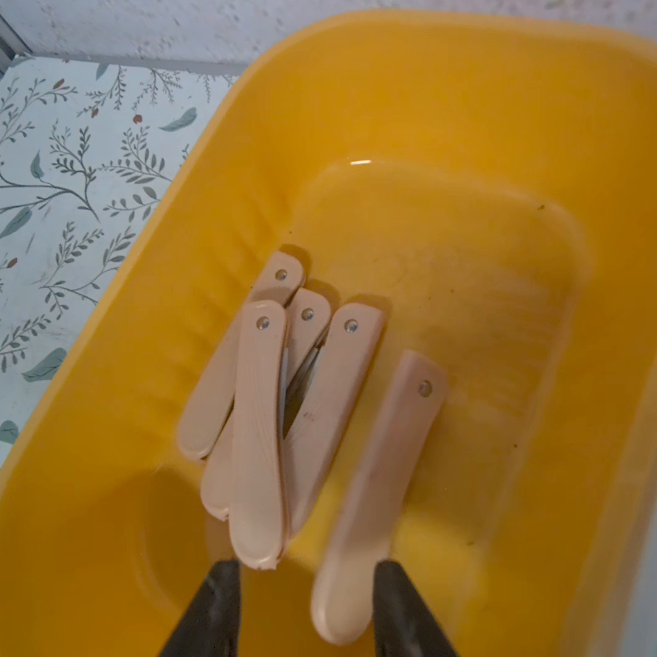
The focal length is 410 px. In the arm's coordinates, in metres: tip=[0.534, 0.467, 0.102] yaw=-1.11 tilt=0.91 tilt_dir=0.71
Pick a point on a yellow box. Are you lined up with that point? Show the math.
Yellow box: at (359, 35)
Where the gripper would land if lowered straight down: (360, 571)
Offset right in the image: about 0.020 m
Offset up in the image: about 0.180 m
Image right, in the arm's axes = (cos(yaw), sin(yaw)) = (cos(-1.11), sin(-1.11)) = (0.445, -0.896)
Image up, in the arm's axes = (-sin(yaw), cos(yaw)) = (0.896, 0.445)
Move = offset right * image right + offset up * image up = 0.020 * (0.445, -0.896) + 0.180 * (0.896, 0.445) = (0.170, 0.062) m
Target = tip + move = (0.534, 0.467) + (0.170, 0.062) = (0.704, 0.529) m
Length of the move = sqrt(0.170^2 + 0.062^2) = 0.181 m
Lined up (within 0.02 m)? 0.181 >= 0.02, so no
